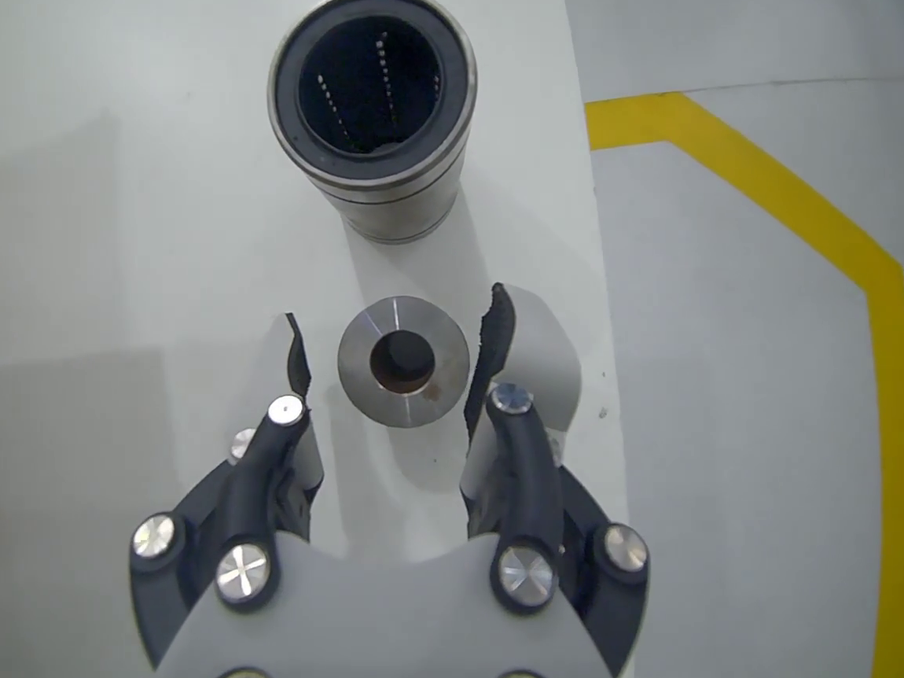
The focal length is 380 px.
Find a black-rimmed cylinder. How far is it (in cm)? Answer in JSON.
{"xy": [373, 79], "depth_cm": 10.7}
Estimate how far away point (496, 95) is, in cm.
14.8
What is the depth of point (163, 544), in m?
0.068
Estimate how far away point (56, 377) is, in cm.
17.4
